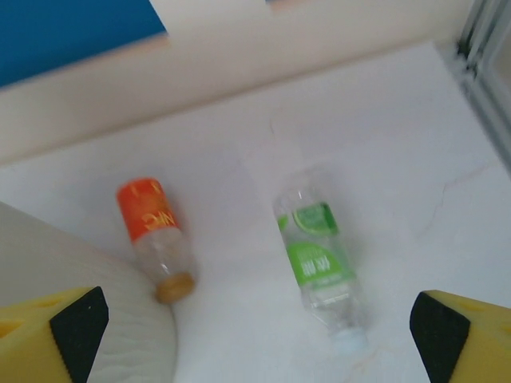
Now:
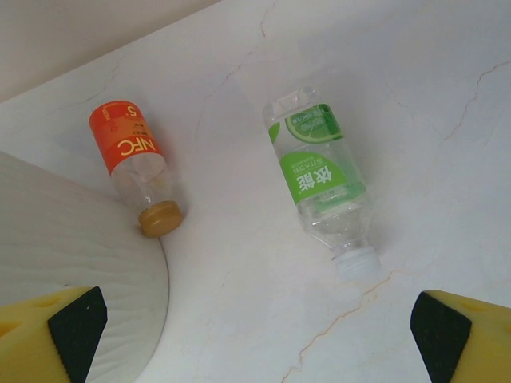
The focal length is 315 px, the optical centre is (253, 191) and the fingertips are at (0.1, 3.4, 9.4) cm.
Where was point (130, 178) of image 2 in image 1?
[151, 248]
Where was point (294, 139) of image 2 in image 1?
[299, 230]
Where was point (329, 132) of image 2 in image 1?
[328, 227]
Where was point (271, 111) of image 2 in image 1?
[280, 203]
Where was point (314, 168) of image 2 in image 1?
[316, 257]
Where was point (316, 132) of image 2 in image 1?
[317, 226]
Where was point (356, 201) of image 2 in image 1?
[349, 288]
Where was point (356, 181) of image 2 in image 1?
[349, 271]
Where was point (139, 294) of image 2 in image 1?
[154, 359]
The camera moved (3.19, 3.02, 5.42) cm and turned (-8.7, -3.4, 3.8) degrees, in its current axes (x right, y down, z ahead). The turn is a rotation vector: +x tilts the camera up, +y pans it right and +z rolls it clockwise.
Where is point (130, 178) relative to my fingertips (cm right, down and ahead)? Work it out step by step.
Same point in image 1: (151, 248)
Lens distortion: small
Without the rotation = (151, 248) rotated by (8.7, 3.4, -3.8) degrees = (175, 205)
Shift in x = 175 − 130 = 45 px
Pixels from centre = 175 − 253 = -78 px
Depth = (focal length × move right − pixels from centre × move ahead) / shift = (315 × 3.19 − (-78) × 5.42) / 45 = (1004.85 − (-422.76)) / 45 = 1427.61 / 45 = 31.7 cm
Right of the camera ≈ -12.5 cm
Down from the camera ≈ -1.3 cm
From the fingertips = (right, down, depth) − fingertips = (-12.5, -1.3, 31.7) − (0.1, 3.4, 9.4) = (-12.6, -4.7, 22.3) cm
Would the fingertips close on that exact spot? no
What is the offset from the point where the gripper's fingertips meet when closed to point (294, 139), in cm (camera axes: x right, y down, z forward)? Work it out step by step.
Same point in image 1: (299, 230)
Lens distortion: small
Without the rotation = (299, 230) rotated by (8.7, 3.4, -3.8) degrees = (319, 178)
Shift in y = 178 − 139 = 39 px
Pixels from centre = 178 − 191 = -13 px
Depth = (focal length × move down − pixels from centre × move ahead) / shift = (315 × 3.02 − (-13) × 5.42) / 39 = (951.3 − (-70.46)) / 39 = 1021.76 / 39 = 26.2 cm
Right of the camera = (x − centre x) × depth / focal length = (294 − 253) × 26.2 / 315 = 3.4 cm
Down from the camera = (y − centre y) × depth / focal length = (139 − 191) × 26.2 / 315 = -4.3 cm
From the fingertips = (right, down, depth) − fingertips = (3.4, -4.3, 26.2) − (0.1, 3.4, 9.4) = (3.3, -7.7, 16.8) cm
Would the fingertips close on that exact spot? no
